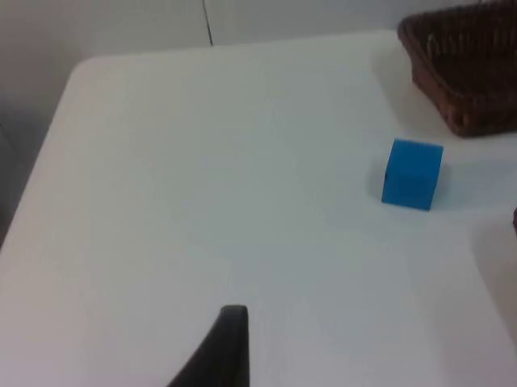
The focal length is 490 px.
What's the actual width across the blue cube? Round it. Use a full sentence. The width of the blue cube is 5cm.
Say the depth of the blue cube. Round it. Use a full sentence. Along the camera's viewing axis, the blue cube is 50cm out.
